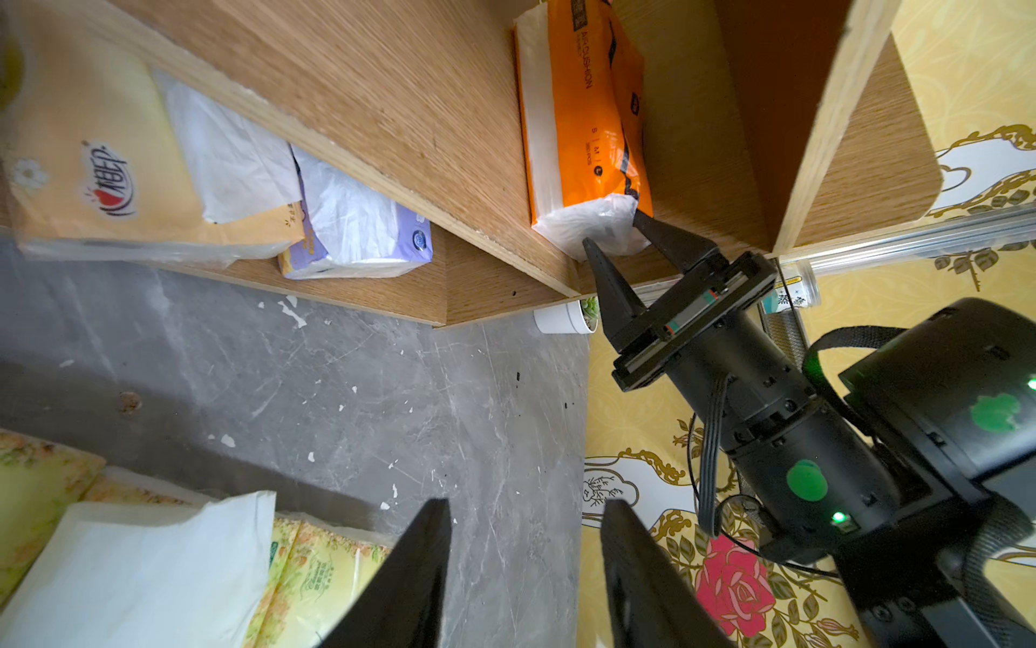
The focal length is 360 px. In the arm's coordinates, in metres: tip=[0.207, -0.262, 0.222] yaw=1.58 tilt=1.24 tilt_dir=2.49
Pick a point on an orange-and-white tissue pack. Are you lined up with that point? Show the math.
Orange-and-white tissue pack: at (583, 122)
Spot straight below the gripper: (233, 499)
Offset right in the image ≈ 0.077 m
Offset up in the image ≈ 0.202 m
Image right, in the arm's axes = (cos(yaw), sin(yaw)) = (cos(1.58), sin(1.58)) = (-0.009, 1.000)
Image up, in the arm's axes = (-sin(yaw), cos(yaw)) = (-1.000, -0.009)
Move = offset right × image right + offset up × image up = 0.077 × (-0.009, 1.000) + 0.202 × (-1.000, -0.009) = (-0.203, 0.075) m
New position = tip + move = (0.207, -0.262) + (-0.203, 0.075) = (0.004, -0.187) m
Distance to move = √((-0.203)² + 0.075²) = 0.216 m
Lined up (within 0.02 m)? 0.216 ≥ 0.02, so no
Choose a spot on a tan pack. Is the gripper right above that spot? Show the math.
Tan pack: at (112, 185)
Spot straight below the gripper: (233, 499)
Offset right in the image ≈ -0.070 m
Offset up in the image ≈ 0.113 m
Image right, in the arm's axes = (cos(yaw), sin(yaw)) = (cos(1.58), sin(1.58)) = (-0.009, 1.000)
Image up, in the arm's axes = (-sin(yaw), cos(yaw)) = (-1.000, -0.009)
Move = offset right × image right + offset up × image up = -0.070 × (-0.009, 1.000) + 0.113 × (-1.000, -0.009) = (-0.112, -0.071) m
New position = tip + move = (0.207, -0.262) + (-0.112, -0.071) = (0.095, -0.333) m
Distance to move = √((-0.112)² + (-0.071)²) = 0.133 m
Lined up (within 0.02 m)? 0.133 ≥ 0.02, so no
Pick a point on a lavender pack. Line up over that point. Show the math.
Lavender pack: at (358, 236)
Spot straight below the gripper: (233, 499)
Offset right in the image ≈ 0.022 m
Offset up in the image ≈ 0.133 m
Image right, in the arm's axes = (cos(yaw), sin(yaw)) = (cos(1.58), sin(1.58)) = (-0.009, 1.000)
Image up, in the arm's axes = (-sin(yaw), cos(yaw)) = (-1.000, -0.009)
Move = offset right × image right + offset up × image up = 0.022 × (-0.009, 1.000) + 0.133 × (-1.000, -0.009) = (-0.133, 0.021) m
New position = tip + move = (0.207, -0.262) + (-0.133, 0.021) = (0.074, -0.241) m
Distance to move = √((-0.133)² + 0.021²) = 0.135 m
Lined up already (within 0.02 m)? 0.135 ≥ 0.02, so no
